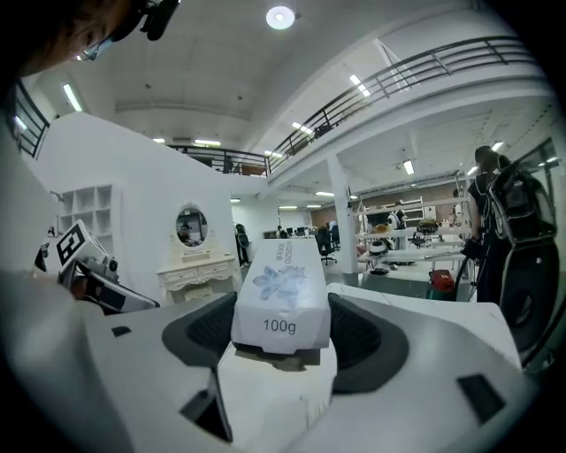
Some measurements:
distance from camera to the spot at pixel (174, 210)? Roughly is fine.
156 centimetres.

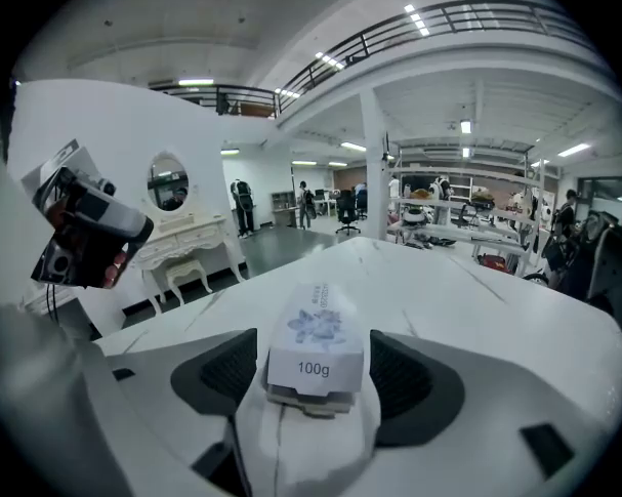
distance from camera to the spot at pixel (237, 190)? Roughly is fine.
344 centimetres.

